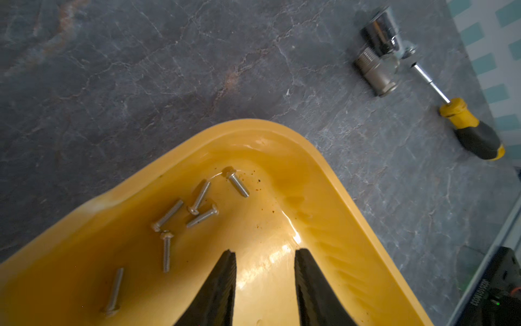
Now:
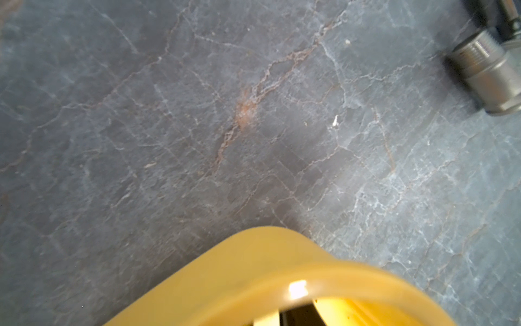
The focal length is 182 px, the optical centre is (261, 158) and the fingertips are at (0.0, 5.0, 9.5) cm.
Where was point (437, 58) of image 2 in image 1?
[348, 62]
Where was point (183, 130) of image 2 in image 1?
[191, 87]
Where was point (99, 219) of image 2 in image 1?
[132, 137]
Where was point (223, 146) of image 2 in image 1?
[216, 99]
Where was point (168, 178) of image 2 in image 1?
[180, 115]
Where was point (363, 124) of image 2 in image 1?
[305, 96]
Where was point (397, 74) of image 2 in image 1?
[325, 69]
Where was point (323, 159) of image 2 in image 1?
[281, 114]
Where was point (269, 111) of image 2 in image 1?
[246, 81]
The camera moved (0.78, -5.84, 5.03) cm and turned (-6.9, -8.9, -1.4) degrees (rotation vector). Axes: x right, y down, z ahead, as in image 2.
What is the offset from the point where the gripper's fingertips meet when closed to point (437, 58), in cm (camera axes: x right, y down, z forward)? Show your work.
Match in image 1: (348, 62)
Lens distortion: small
With the camera's turn undone = (348, 62) rotated by (6.9, 8.9, 1.4) degrees = (398, 23)
Parallax in x = 398 - 437 = -39 px
Pixels from centre = 398 - 261 = 137 px
Depth = (focal length * move right - pixels from centre * move ahead) / parallax = (182 * 0.78 - 137 * 5.03) / (-39) = (141.96 - 689.11) / (-39) = -547.15 / (-39) = 14.0 cm
Right of the camera ≈ 13.6 cm
Down from the camera ≈ -7.3 cm
Offset = (right, down, depth) - fingertips = (13.6, -7.3, 14.0) - (0.0, 5.0, 9.5) = (13.6, -12.3, 4.5) cm
Is that point where the fingertips would close? no
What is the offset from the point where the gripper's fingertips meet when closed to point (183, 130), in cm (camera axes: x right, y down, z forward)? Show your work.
Match in image 1: (191, 87)
Lens distortion: small, but non-square pixels can throw off triangulation
Depth ≈ 9.4 cm
Right of the camera = (x - centre x) * depth / focal length = (183 - 261) * 9.4 / 182 = -4.0 cm
Down from the camera = (y - centre y) * depth / focal length = (130 - 158) * 9.4 / 182 = -1.4 cm
Offset = (right, down, depth) - fingertips = (-4.0, -1.4, 9.4) - (0.0, 5.0, 9.5) = (-4.0, -6.4, -0.1) cm
Is that point where the fingertips would close? no
